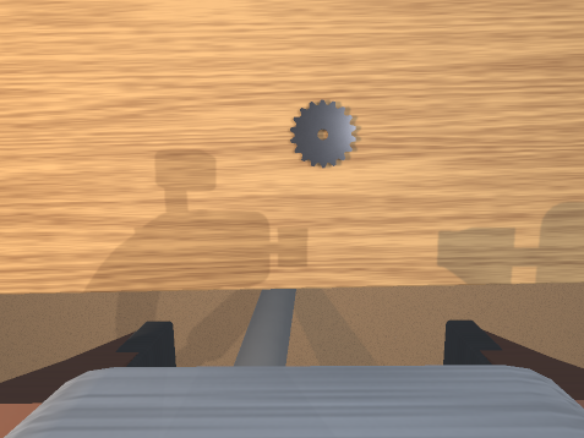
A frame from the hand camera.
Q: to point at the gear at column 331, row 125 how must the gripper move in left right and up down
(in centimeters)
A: 1.8 to the right and 8.8 up
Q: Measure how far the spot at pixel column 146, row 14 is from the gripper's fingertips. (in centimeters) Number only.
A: 30.8
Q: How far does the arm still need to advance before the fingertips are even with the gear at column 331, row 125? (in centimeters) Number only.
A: 20.9
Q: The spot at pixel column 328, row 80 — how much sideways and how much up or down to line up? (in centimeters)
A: 1.6 to the right and 12.5 up
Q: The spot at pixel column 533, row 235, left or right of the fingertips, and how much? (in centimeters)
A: 20.4 to the right
